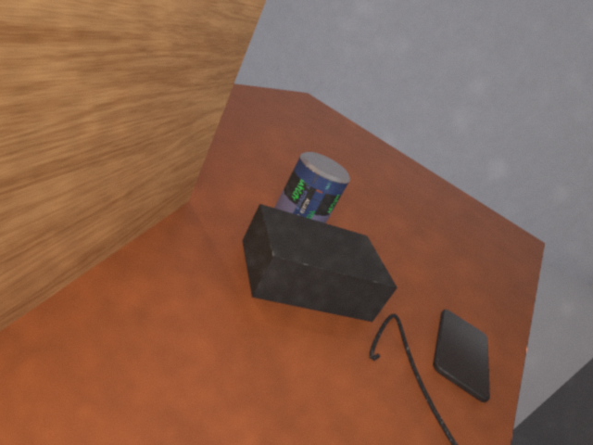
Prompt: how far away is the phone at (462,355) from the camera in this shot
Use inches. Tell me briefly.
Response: The phone at (462,355) lies at roughly 21.1 inches from the camera.

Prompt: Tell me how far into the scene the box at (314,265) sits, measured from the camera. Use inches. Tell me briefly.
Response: In this image, the depth of the box at (314,265) is roughly 17.9 inches.

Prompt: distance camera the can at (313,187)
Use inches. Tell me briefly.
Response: The estimated depth of the can at (313,187) from the camera is 21.9 inches.

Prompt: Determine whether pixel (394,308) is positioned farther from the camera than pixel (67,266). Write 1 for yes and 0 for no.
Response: 1

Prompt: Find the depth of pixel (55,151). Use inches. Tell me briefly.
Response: The estimated depth of pixel (55,151) from the camera is 10.2 inches.

